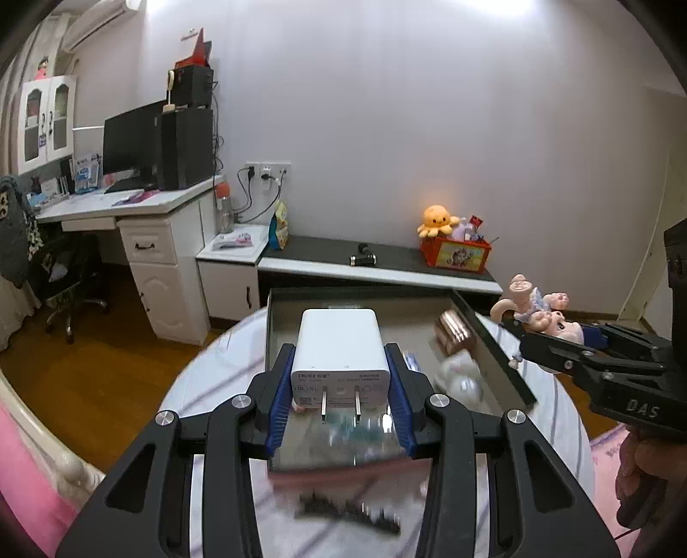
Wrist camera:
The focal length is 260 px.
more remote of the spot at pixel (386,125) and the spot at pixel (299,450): the spot at pixel (386,125)
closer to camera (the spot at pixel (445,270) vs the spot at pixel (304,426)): the spot at pixel (304,426)
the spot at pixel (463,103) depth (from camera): 1.00 meters
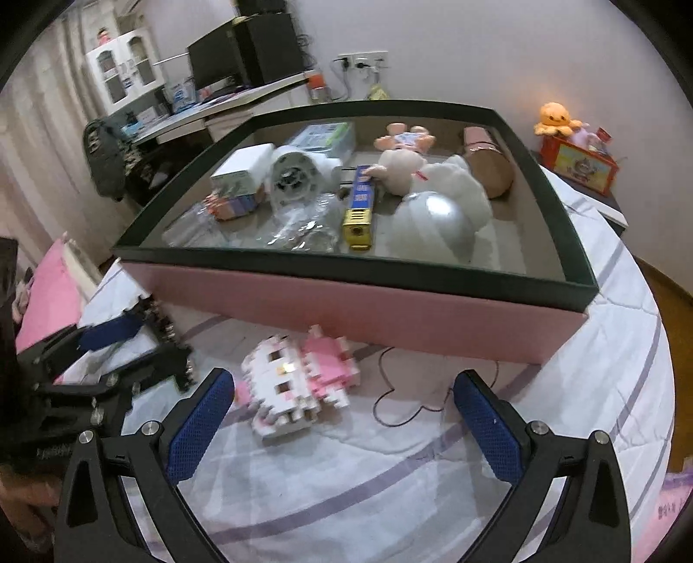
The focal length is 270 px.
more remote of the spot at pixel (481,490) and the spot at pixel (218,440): the spot at pixel (218,440)
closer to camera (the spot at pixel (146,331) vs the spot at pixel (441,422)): the spot at pixel (441,422)
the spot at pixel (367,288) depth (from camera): 0.09 meters
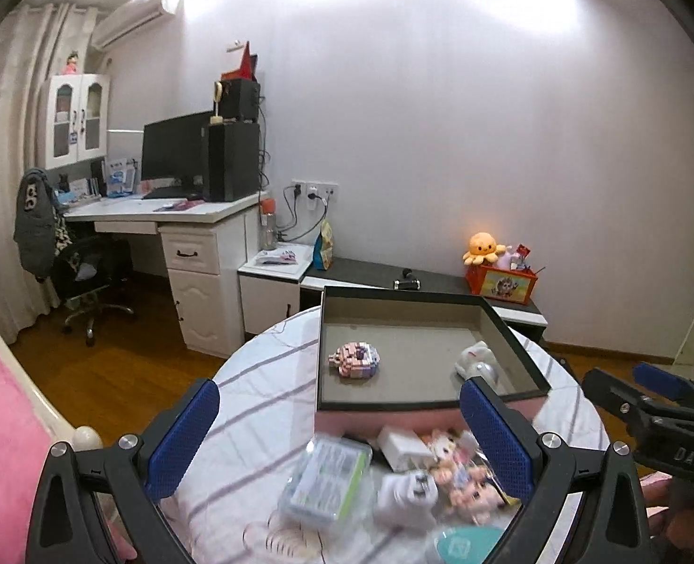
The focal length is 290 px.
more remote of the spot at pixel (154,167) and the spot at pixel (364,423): the spot at pixel (154,167)
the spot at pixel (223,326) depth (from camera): 1.23 meters
